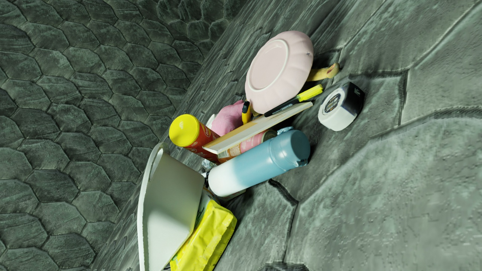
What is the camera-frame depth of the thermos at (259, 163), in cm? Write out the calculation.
Edge pixels: (208, 183), (309, 142)
Real size parallel to the image plane ≈ 19.6 cm
Size in the image = √((309 − 208)² + (183 − 142)²) = 109 px
Focal length ≈ 350 px
Distance from the camera = focal length × real size / size in the image = 350 × 19.6 / 109 = 62.9 cm
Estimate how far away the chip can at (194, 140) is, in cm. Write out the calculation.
Edge pixels: (168, 132), (217, 155)
Real size parallel to the image plane ≈ 12.6 cm
Size in the image = √((217 − 168)² + (155 − 132)²) = 54 px
Distance from the camera = focal length × real size / size in the image = 350 × 12.6 / 54 = 81.7 cm
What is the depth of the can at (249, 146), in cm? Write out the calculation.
Edge pixels: (218, 159), (275, 131)
Real size parallel to the image plane ≈ 13.1 cm
Size in the image = √((275 − 218)² + (159 − 131)²) = 64 px
Distance from the camera = focal length × real size / size in the image = 350 × 13.1 / 64 = 71.6 cm
